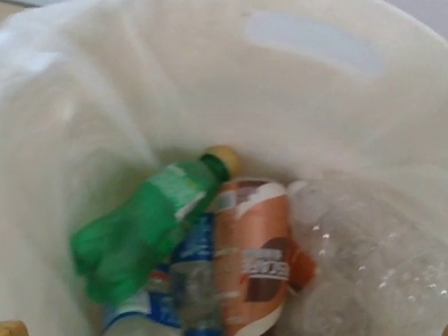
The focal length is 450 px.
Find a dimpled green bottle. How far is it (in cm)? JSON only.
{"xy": [143, 236], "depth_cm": 30.5}
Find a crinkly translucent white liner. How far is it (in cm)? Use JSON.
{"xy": [6, 139], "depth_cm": 19.4}
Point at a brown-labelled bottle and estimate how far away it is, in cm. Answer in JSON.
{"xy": [251, 287], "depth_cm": 31.8}
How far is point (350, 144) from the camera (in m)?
0.322
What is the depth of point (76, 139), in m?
0.260
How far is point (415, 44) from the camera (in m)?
0.244
